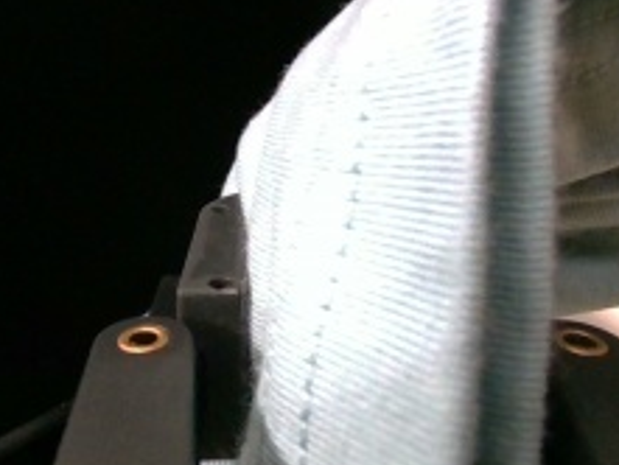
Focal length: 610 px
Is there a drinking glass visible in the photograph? No, there is not.
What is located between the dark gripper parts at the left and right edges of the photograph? A pale, ribbed fabric
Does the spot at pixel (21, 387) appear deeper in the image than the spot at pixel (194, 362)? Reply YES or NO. YES
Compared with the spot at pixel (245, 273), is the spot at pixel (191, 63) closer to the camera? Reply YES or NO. NO
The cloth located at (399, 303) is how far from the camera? 0.061m
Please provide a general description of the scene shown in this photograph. A pale, ribbed piece of fabric with a line of stitching fills much of the view, close to the camera. Dark gripper parts with brass-coloured rings appear along the lower edges. The background on the left is almost entirely black, while darker, greyish material is visible on the right.
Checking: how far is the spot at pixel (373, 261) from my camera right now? 0.064m
